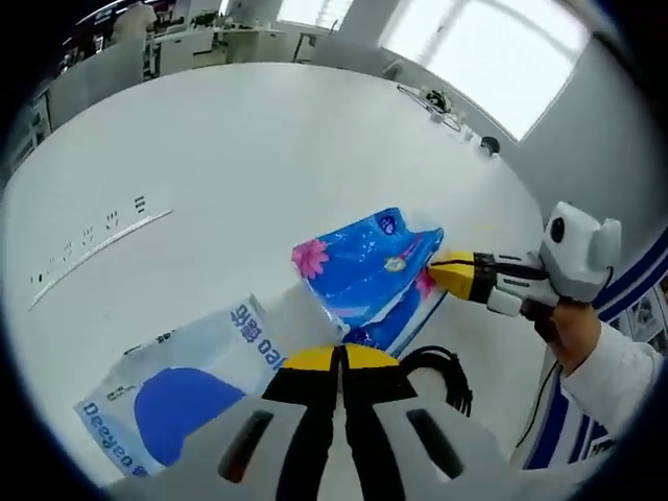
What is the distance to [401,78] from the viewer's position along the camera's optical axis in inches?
64.52

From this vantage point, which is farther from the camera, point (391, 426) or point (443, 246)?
point (443, 246)

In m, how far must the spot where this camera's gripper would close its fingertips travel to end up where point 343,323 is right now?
0.011

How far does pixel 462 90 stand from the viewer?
1342mm

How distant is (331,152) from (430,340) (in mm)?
296

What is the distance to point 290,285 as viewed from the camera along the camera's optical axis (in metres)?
0.191

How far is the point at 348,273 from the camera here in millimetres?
154

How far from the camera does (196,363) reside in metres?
0.116

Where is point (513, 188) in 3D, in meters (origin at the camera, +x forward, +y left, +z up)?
(0.756, -0.797, 0.274)

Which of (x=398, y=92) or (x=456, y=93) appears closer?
(x=398, y=92)

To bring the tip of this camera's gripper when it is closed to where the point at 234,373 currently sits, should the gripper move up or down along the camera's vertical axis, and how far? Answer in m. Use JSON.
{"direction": "down", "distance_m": 0.038}

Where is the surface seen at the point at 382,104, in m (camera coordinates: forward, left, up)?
(0.588, -0.136, 0.457)

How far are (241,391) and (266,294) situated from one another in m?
0.086

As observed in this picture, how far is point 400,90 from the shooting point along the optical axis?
2.959 ft

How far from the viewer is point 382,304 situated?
0.144 m

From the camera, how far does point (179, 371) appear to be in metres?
0.107

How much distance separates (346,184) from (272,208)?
11.1 centimetres

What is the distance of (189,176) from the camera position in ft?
0.683

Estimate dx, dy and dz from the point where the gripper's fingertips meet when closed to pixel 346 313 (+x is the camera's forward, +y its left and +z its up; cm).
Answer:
(1.3, -0.6, 0.8)

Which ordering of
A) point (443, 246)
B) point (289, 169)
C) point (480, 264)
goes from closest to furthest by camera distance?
point (480, 264) < point (289, 169) < point (443, 246)

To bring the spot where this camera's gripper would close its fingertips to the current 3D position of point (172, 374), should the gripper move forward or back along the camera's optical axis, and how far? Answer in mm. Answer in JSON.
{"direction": "back", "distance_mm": 21}

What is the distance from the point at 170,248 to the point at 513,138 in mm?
2110

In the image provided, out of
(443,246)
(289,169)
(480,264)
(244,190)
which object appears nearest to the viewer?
(480,264)

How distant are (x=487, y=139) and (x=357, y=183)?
1111 mm

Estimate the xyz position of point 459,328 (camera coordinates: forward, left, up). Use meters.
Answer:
(0.232, -0.149, -0.100)

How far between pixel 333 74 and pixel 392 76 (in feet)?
4.863
